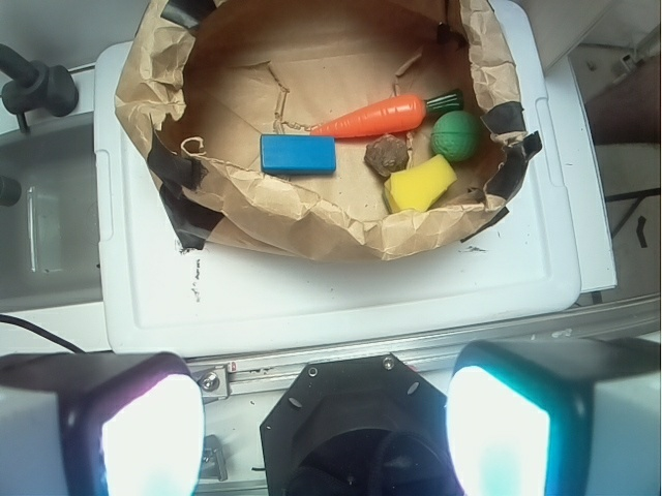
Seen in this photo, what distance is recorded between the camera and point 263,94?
1.013 feet

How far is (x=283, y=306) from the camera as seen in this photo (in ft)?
0.966

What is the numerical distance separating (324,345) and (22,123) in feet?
1.285

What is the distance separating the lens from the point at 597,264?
0.296 m

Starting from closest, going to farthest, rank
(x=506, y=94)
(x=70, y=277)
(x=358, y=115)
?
1. (x=506, y=94)
2. (x=358, y=115)
3. (x=70, y=277)

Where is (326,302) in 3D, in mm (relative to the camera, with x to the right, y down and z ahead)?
(10, 43, 295)

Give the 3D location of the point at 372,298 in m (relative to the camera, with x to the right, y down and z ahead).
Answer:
(0.051, 0.039, 0.296)

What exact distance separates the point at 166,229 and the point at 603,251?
40.0cm

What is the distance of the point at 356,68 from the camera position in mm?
308

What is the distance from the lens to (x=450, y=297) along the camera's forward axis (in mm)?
295

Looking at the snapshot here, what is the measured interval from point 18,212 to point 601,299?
640 mm

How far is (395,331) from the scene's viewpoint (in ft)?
0.961

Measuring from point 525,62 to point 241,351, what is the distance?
370 mm

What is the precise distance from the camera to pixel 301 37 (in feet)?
0.999

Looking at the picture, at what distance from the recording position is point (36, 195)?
0.384 metres

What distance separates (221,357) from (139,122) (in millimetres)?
195

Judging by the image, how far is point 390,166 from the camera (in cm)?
27.8

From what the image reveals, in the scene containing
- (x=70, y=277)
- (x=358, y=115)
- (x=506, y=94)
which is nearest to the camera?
(x=506, y=94)

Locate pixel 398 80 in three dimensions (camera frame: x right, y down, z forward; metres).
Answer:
(0.077, -0.157, 0.304)

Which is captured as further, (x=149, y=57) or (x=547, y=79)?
(x=547, y=79)

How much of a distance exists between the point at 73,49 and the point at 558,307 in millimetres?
531

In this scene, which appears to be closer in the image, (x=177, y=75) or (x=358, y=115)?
(x=177, y=75)

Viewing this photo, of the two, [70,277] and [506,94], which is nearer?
[506,94]
